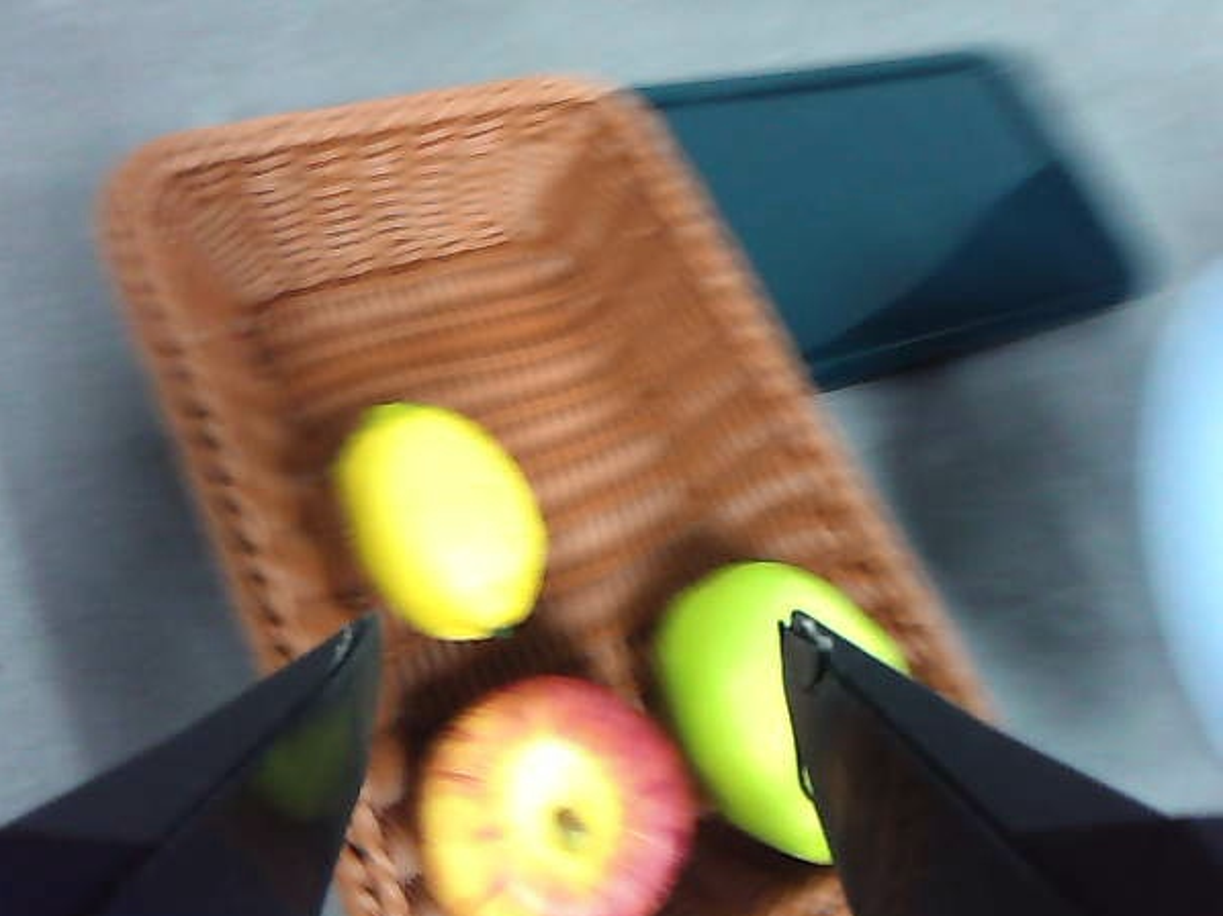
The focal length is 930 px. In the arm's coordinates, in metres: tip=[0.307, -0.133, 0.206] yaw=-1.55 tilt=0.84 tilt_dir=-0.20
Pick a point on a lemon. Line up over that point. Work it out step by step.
Lemon: pixel (438, 506)
Where the gripper would land: (472, 762)
Error right in the picture ≈ -0.014 m
Error up in the picture ≈ 0.071 m
Picture right, in the arm's axes = (cos(yaw), sin(yaw)) = (cos(-1.55), sin(-1.55)) = (0.021, -1.000)
Picture up, in the arm's axes = (-sin(yaw), cos(yaw)) = (1.000, 0.021)
Move = error right × picture right + error up × picture up = -0.014 × (0.021, -1.000) + 0.071 × (1.000, 0.021) = (0.071, 0.015) m
Target = tip + move = (0.307, -0.133) + (0.071, 0.015) = (0.378, -0.118) m
Length of the move = √(0.071² + 0.015²) = 0.073 m
Lined up already (within 0.02 m)? 0.073 ≥ 0.02, so no
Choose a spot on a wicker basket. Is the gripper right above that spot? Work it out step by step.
Wicker basket: pixel (508, 252)
Where the gripper would land: (472, 762)
Error right in the picture ≈ 0.011 m
Error up in the picture ≈ 0.205 m
Picture right, in the arm's axes = (cos(yaw), sin(yaw)) = (cos(-1.55), sin(-1.55)) = (0.021, -1.000)
Picture up, in the arm's axes = (-sin(yaw), cos(yaw)) = (1.000, 0.021)
Move = error right × picture right + error up × picture up = 0.011 × (0.021, -1.000) + 0.205 × (1.000, 0.021) = (0.205, -0.007) m
Target = tip + move = (0.307, -0.133) + (0.205, -0.007) = (0.512, -0.140) m
Length of the move = √(0.205² + (-0.007)²) = 0.205 m
Lined up (within 0.02 m)? 0.205 ≥ 0.02, so no
